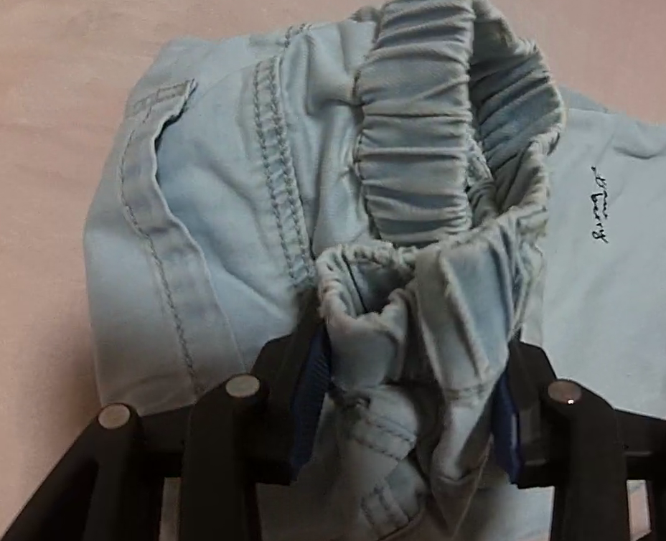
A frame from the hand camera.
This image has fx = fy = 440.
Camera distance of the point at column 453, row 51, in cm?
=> 10 centimetres
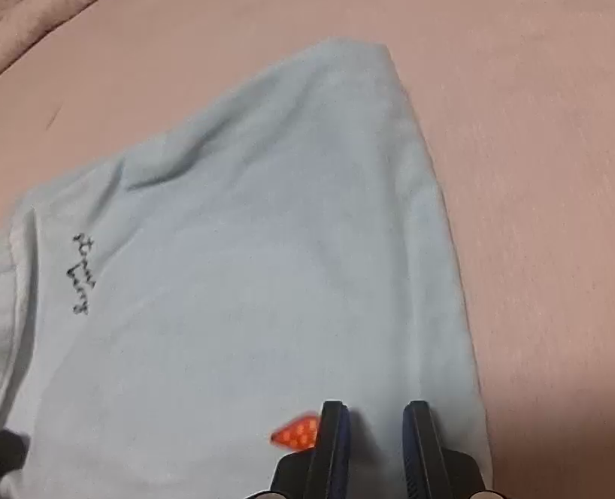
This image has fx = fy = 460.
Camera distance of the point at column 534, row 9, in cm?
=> 18 centimetres
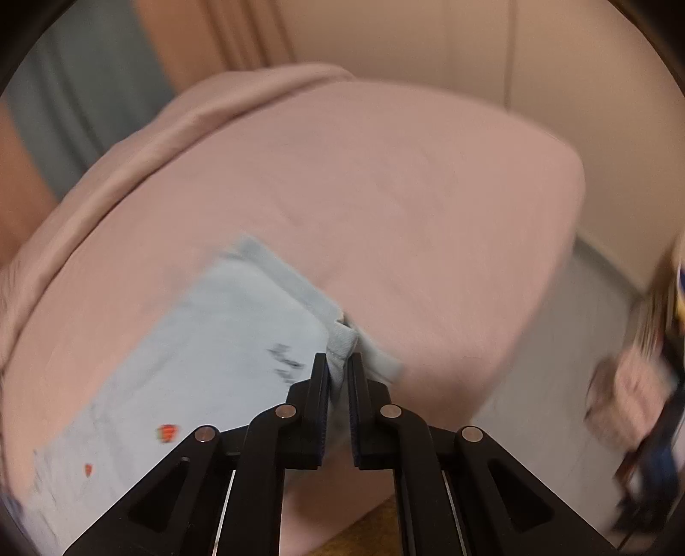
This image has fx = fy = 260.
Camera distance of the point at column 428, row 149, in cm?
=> 23 centimetres
